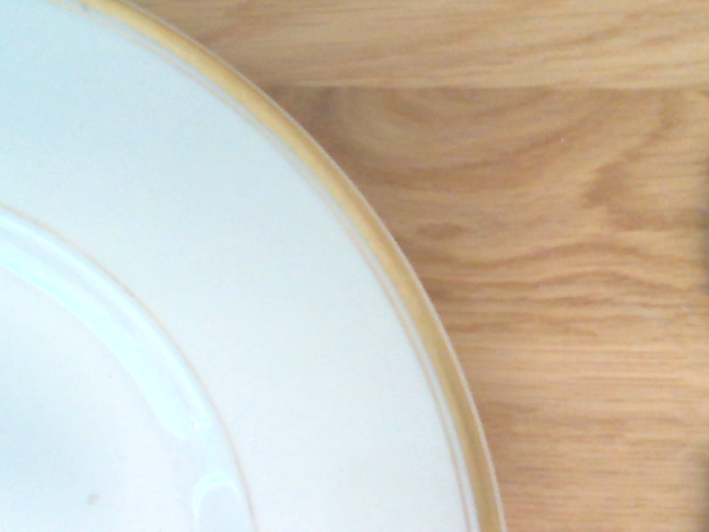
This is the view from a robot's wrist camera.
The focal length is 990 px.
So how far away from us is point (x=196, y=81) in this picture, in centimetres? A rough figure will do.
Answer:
18
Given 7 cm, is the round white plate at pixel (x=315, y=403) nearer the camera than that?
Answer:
No
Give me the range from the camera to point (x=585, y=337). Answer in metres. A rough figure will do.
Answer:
0.20
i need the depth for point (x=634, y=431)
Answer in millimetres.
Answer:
196
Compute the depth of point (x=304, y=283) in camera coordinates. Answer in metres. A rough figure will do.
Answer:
0.18
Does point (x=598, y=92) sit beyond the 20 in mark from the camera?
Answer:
No
